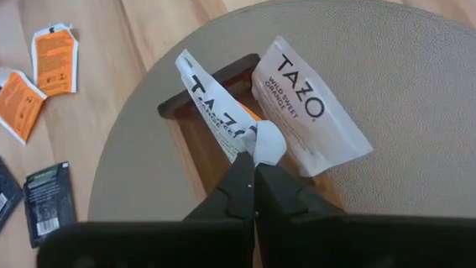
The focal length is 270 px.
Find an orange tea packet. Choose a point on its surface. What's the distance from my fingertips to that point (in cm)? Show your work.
Where the fingertips would meet: pixel (252, 165), depth: about 10.9 cm
Orange tea packet: pixel (16, 98), depth: about 31.0 cm
Ahead = object depth - fingertip depth = 31.0 - 10.9 = 20.1 cm
Right of the fingertips: about -25.1 cm
Down from the fingertips: about -4.1 cm
Distance = sqrt(ahead^2 + right^2 + down^2) = sqrt(20.1^2 + (-25.1)^2 + (-4.1)^2) = 32.4 cm
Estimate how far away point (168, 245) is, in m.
0.035
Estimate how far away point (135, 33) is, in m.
0.268
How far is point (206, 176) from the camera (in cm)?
17.7
